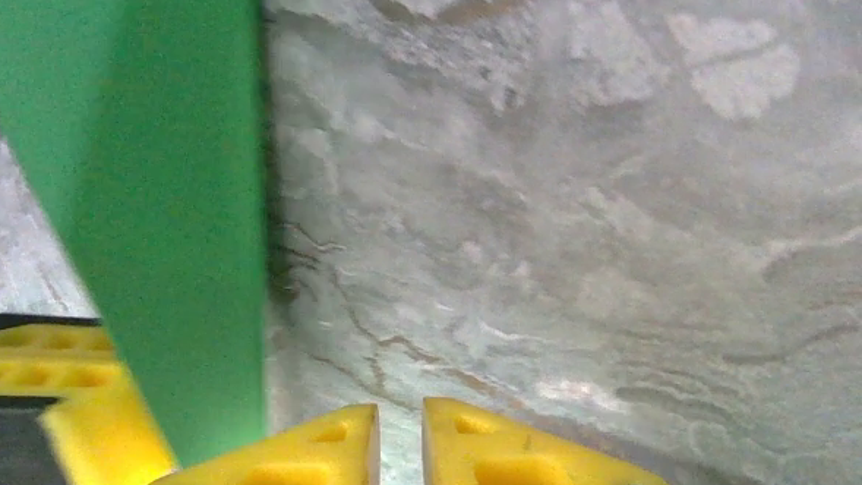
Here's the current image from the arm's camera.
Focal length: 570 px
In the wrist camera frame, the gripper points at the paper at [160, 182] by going up.
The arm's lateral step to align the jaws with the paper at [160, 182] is 0.058 meters to the left.
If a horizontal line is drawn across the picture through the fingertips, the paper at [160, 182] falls above it.
